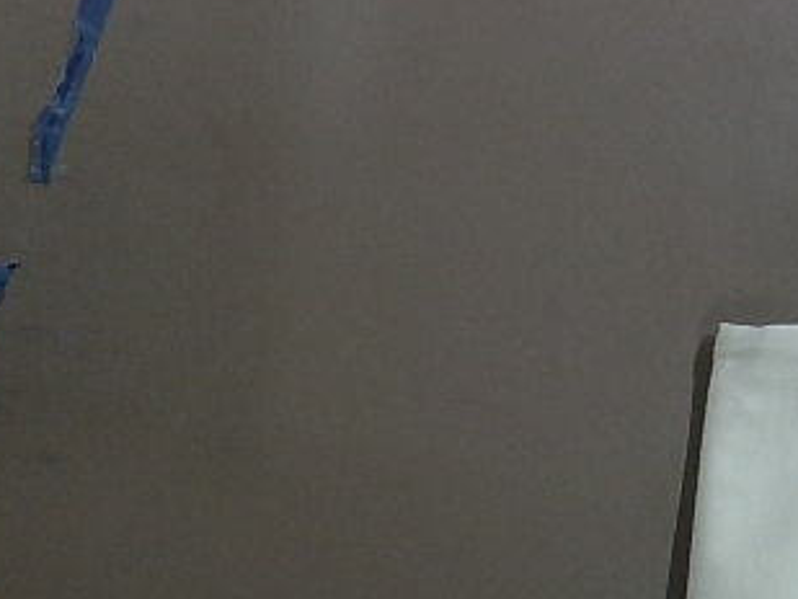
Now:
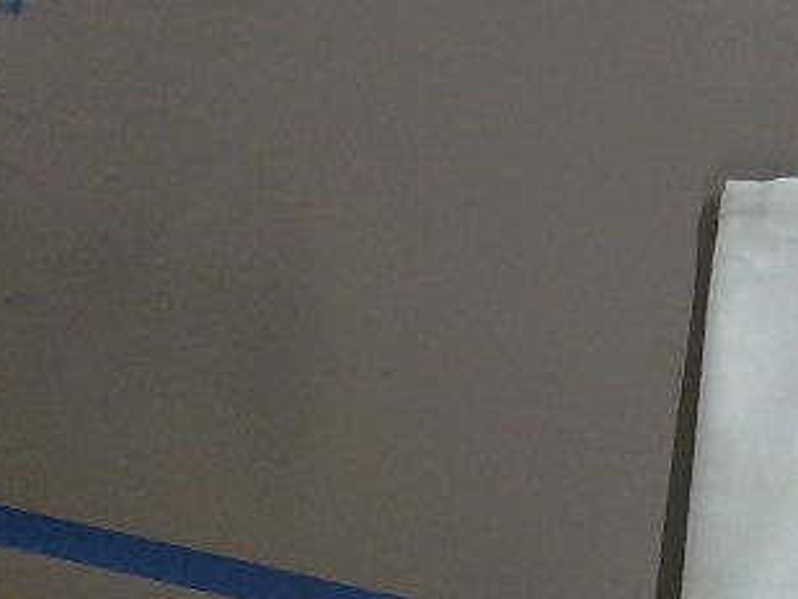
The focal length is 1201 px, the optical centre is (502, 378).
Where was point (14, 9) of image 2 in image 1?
[43, 179]
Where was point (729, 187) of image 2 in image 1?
[723, 330]
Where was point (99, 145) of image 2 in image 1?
[123, 309]
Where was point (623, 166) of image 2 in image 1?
[614, 319]
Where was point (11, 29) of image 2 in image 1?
[41, 199]
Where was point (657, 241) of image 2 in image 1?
[646, 390]
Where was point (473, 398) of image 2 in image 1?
[475, 546]
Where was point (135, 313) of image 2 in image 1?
[157, 470]
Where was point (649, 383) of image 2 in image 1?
[640, 527]
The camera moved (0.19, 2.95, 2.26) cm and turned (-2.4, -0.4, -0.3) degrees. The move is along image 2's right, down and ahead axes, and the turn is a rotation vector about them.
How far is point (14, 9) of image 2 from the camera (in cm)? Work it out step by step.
Match in image 1: (43, 179)
Lens distortion: small
With the camera's turn undone = (43, 179) rotated by (2.4, 0.4, 0.3) degrees = (50, 125)
Parallax in y = 125 - 9 = 116 px
Pixels from centre = 125 - 378 = -253 px
Depth = (focal length · move down - pixels from centre · move ahead) / parallax = (1201 · 2.95 - (-253) · 2.26) / 116 = (3542.95 - (-571.78)) / 116 = 4114.73 / 116 = 35.5 cm
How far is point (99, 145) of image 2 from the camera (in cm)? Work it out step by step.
Match in image 1: (123, 309)
Lens distortion: small
With the camera's turn undone = (123, 309) rotated by (2.4, 0.4, 0.3) degrees = (131, 257)
Parallax in y = 257 - 145 = 112 px
Pixels from centre = 257 - 378 = -121 px
Depth = (focal length · move down - pixels from centre · move ahead) / parallax = (1201 · 2.95 - (-121) · 2.26) / 112 = (3542.95 - (-273.46)) / 112 = 3816.41 / 112 = 34.1 cm
